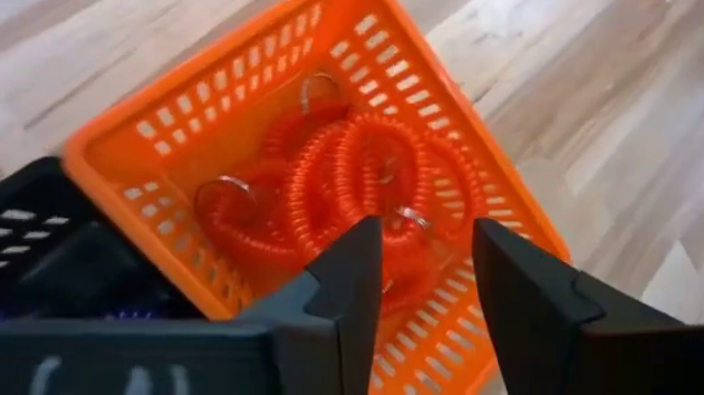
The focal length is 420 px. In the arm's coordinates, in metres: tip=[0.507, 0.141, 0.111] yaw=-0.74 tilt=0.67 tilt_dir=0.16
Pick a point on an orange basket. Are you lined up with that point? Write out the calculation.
Orange basket: at (214, 73)
Going straight down, the gripper lands at: (327, 236)
Offset right in the image ≈ -0.054 m
Offset up in the image ≈ 0.052 m
Image right, in the arm's axes = (cos(yaw), sin(yaw)) = (cos(-0.74), sin(-0.74)) = (0.738, -0.674)
Image up, in the arm's axes = (-sin(yaw), cos(yaw)) = (0.674, 0.738)
Move = offset right × image right + offset up × image up = -0.054 × (0.738, -0.674) + 0.052 × (0.674, 0.738) = (-0.005, 0.075) m
New position = tip + move = (0.507, 0.141) + (-0.005, 0.075) = (0.502, 0.216) m
Length of the move = √((-0.005)² + 0.075²) = 0.075 m
Lined up (within 0.02 m)? 0.075 ≥ 0.02, so no
